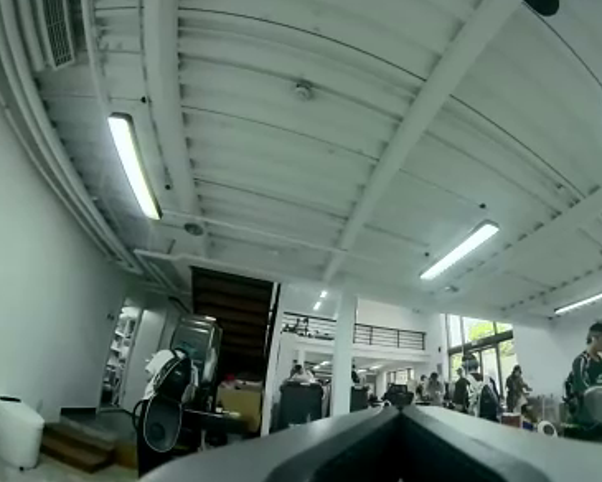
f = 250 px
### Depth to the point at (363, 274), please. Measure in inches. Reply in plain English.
The point at (363, 274) has a depth from the camera of 137.2 inches.

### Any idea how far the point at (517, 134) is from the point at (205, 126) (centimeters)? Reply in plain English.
As the crow flies, the point at (517, 134) to the point at (205, 126) is 230.3 centimeters.

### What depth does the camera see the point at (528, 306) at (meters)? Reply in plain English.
The range from the camera to the point at (528, 306) is 3.045 meters.

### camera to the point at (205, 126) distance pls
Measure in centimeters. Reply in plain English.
The point at (205, 126) appears at a camera distance of 197.1 centimeters.

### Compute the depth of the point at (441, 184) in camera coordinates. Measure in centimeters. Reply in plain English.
In camera coordinates, the point at (441, 184) has a depth of 185.0 centimeters.

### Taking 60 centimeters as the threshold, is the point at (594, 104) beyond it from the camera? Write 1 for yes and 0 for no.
1

